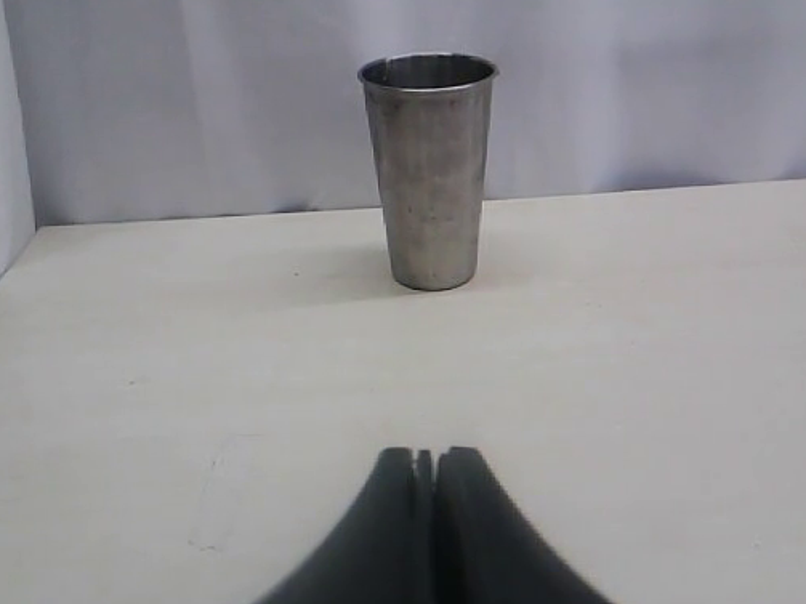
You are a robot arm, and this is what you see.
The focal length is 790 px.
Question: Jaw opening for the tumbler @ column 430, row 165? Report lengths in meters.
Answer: 0.071 m

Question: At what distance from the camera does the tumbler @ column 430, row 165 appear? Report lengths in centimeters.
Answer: 49.3 cm

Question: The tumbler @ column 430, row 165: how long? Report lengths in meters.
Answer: 0.160 m

